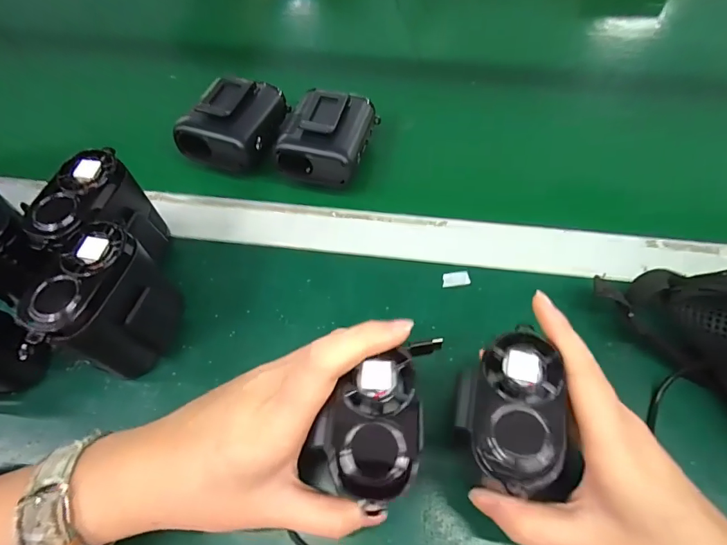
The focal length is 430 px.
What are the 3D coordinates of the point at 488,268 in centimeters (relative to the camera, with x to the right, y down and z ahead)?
(9.4, -0.3, 31.9)

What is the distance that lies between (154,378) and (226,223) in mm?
124

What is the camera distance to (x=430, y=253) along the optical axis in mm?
325

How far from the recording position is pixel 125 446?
0.661ft

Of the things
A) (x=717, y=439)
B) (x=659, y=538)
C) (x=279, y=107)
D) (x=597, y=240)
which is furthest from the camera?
(x=279, y=107)

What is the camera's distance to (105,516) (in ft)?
0.595

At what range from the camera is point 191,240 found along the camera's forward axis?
0.329m

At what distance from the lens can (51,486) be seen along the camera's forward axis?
18.3 centimetres

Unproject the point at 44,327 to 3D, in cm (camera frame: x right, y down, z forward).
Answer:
(-15.7, 2.7, 21.2)

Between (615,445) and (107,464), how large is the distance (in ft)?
0.732

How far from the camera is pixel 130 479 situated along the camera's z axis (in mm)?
187

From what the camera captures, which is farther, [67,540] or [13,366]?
[13,366]

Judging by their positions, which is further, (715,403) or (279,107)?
(279,107)

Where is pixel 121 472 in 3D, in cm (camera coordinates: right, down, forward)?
(-10.7, 8.8, 18.9)

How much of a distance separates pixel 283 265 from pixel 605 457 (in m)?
0.232

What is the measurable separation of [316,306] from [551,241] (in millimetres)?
183

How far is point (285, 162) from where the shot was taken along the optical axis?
0.348m

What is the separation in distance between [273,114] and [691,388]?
373 millimetres

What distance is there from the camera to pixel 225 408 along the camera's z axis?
20.0cm

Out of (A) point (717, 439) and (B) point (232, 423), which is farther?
(A) point (717, 439)

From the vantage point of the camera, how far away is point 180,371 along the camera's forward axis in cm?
28.0

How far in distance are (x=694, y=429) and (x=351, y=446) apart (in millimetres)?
220

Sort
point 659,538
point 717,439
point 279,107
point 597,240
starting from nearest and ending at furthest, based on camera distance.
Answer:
point 659,538, point 717,439, point 597,240, point 279,107
